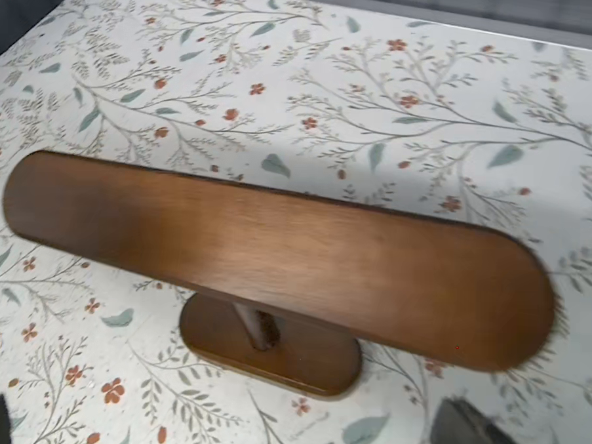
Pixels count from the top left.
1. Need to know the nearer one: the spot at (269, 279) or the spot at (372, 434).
The spot at (269, 279).
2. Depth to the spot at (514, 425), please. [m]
About 0.29 m.
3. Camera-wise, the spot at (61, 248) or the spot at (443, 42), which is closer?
It looks like the spot at (61, 248) is nearer.
